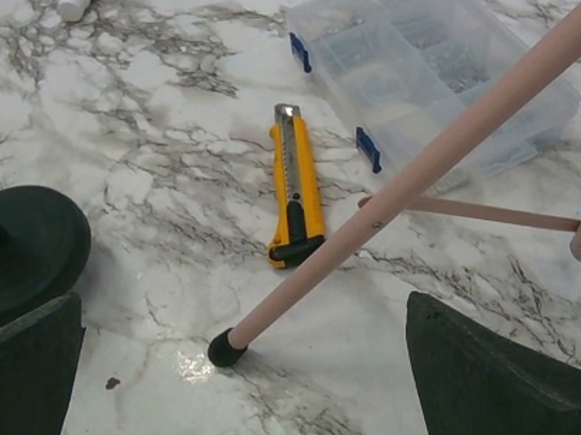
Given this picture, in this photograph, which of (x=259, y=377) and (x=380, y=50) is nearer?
(x=259, y=377)

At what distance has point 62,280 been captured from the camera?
33.8 cm

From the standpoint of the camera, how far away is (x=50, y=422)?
123 millimetres

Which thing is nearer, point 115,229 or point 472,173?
point 472,173

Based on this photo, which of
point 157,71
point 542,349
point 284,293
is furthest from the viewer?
point 157,71

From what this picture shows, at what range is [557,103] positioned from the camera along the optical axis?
0.376 meters

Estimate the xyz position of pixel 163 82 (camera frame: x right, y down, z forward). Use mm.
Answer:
(-116, -123, 504)

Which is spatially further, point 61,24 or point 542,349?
point 61,24

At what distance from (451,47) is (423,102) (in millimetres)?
62

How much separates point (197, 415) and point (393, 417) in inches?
4.63

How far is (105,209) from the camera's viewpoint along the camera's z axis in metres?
0.432

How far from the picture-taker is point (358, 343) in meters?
0.345

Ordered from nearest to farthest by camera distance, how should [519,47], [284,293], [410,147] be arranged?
[284,293]
[410,147]
[519,47]

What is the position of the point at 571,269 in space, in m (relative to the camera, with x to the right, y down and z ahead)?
(0.176, 0.033, 0.354)

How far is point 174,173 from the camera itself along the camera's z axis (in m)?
0.442

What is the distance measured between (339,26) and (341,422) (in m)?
0.302

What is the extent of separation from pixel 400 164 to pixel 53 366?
279 millimetres

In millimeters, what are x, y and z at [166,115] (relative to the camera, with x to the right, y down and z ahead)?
(-109, -89, 481)

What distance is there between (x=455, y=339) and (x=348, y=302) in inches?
9.92

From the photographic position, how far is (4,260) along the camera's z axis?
34.3 centimetres

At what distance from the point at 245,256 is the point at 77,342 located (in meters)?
0.247

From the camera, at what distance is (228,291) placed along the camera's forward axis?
0.377 m

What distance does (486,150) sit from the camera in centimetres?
37.2
